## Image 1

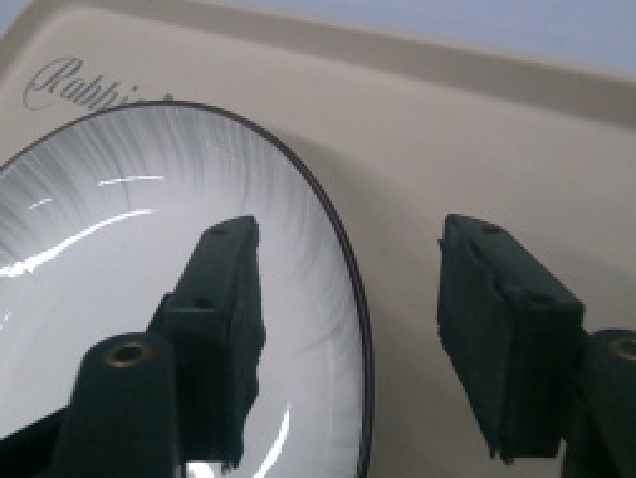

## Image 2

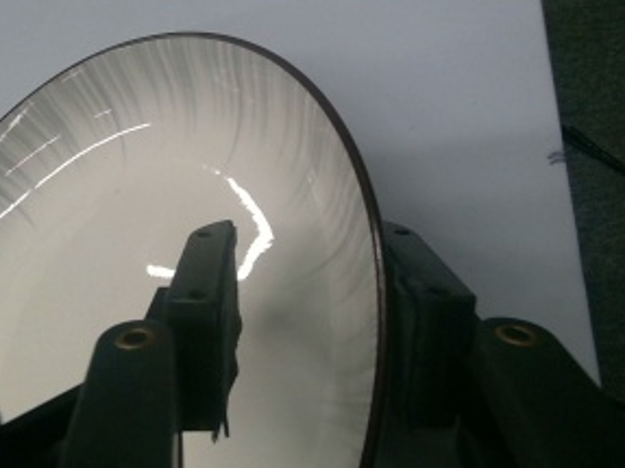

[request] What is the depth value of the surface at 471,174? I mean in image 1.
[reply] approximately 15.0 cm
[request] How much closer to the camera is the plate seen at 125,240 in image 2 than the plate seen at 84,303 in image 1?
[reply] 3.6 cm
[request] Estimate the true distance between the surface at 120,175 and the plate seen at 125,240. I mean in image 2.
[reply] approximately 2.5 cm
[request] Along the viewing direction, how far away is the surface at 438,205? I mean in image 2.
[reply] approximately 12.6 cm
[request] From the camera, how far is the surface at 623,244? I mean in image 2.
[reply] approximately 73.5 cm
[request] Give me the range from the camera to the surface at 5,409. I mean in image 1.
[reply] approximately 18.5 cm
